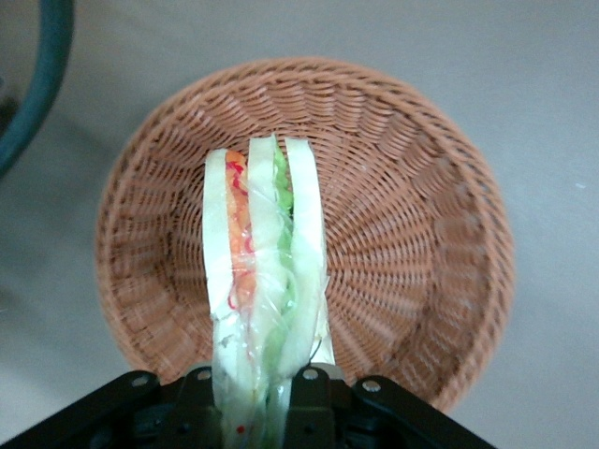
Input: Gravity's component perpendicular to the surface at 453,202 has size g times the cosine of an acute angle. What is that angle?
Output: around 61 degrees
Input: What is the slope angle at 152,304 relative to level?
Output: around 55 degrees
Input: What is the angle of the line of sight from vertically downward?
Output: around 12 degrees
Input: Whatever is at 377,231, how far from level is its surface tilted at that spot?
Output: around 2 degrees
